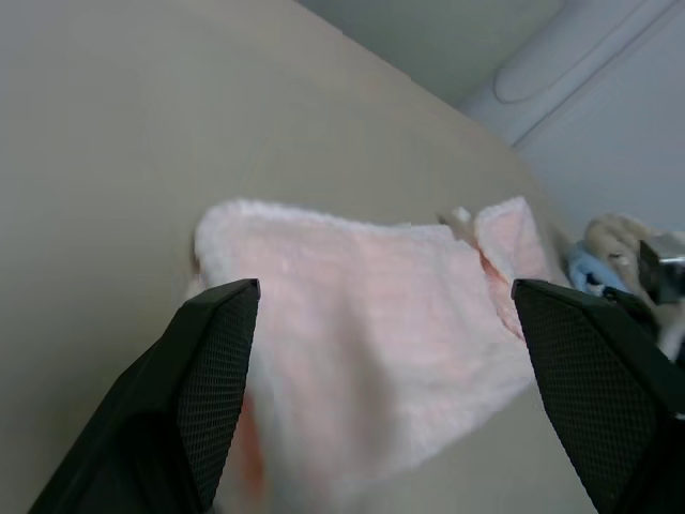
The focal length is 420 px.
depth from camera for the spot at pixel column 460, row 361 -> 8.1in
If I'm looking through this camera, how far away is the towel at column 365, row 333? -> 6.9in
For this image, is the camera closer to the spot at pixel column 385, row 422 or not, when compared with the spot at pixel column 549, row 338? (yes/no) -> no
What's farther from the viewpoint: the spot at pixel column 212, row 446 or the spot at pixel column 520, row 23? -> the spot at pixel column 520, row 23
What's the depth of the spot at pixel column 491, row 257 in this frame? -> 12.1in
